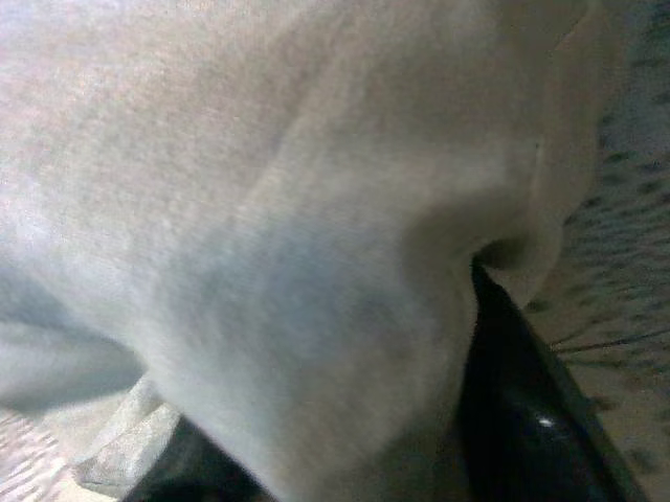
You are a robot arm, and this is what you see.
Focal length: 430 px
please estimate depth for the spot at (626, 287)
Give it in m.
About 0.147 metres from the camera.

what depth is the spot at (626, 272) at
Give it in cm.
14.8 centimetres.

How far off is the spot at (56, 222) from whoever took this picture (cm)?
Looks like 6.0 centimetres.

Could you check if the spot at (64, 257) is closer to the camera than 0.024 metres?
No

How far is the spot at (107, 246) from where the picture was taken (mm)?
Its depth is about 57 millimetres.

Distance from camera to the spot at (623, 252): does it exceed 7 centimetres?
Yes

